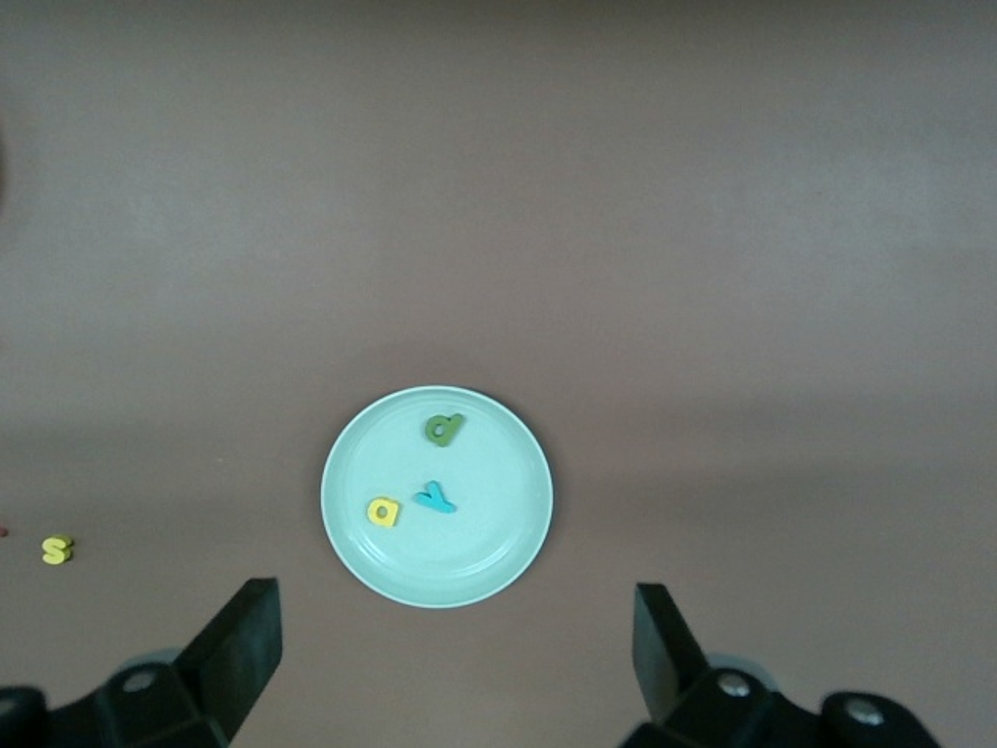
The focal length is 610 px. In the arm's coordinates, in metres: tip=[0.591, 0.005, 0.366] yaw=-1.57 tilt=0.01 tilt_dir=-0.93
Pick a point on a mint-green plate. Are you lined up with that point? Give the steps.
Mint-green plate: at (441, 560)
Going straight down, the gripper lands at: (481, 402)
Gap right in the image ≈ -0.039 m
Gap up in the image ≈ -0.148 m
Image right, in the arm's axes = (cos(yaw), sin(yaw)) = (cos(-1.57), sin(-1.57)) = (0.001, -1.000)
Image up, in the arm's axes = (-sin(yaw), cos(yaw)) = (1.000, 0.001)
Move = gap right · image right + gap up · image up = -0.039 · (0.001, -1.000) + (-0.148) · (1.000, 0.001) = (-0.148, 0.039) m
New position = tip + move = (0.591, 0.005) + (-0.148, 0.039) = (0.443, 0.044) m
Length of the move = √((-0.148)² + 0.039²) = 0.153 m
Lined up (within 0.02 m)? 0.153 ≥ 0.02, so no
